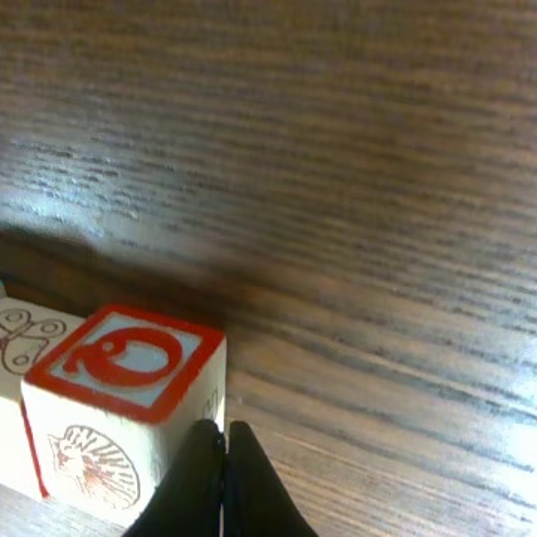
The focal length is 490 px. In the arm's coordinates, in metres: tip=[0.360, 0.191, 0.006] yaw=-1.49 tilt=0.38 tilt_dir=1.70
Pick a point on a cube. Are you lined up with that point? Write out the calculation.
Cube: pixel (126, 382)
Going straight down, the gripper lands at: (245, 393)
Error right in the picture ~ -0.016 m
Error up in the picture ~ 0.013 m
Picture right, in the arm's axes = (cos(yaw), sin(yaw)) = (cos(-1.49), sin(-1.49)) = (0.081, -0.997)
Picture up, in the arm's axes = (-sin(yaw), cos(yaw)) = (0.997, 0.081)
Move = error right * picture right + error up * picture up = -0.016 * (0.081, -0.997) + 0.013 * (0.997, 0.081) = (0.012, 0.017) m
Target = tip + move = (0.360, 0.191) + (0.012, 0.017) = (0.372, 0.208) m
Length of the move = sqrt(0.012**2 + 0.017**2) = 0.021 m
Lined up (within 0.02 m)? 0.021 >= 0.02, so no
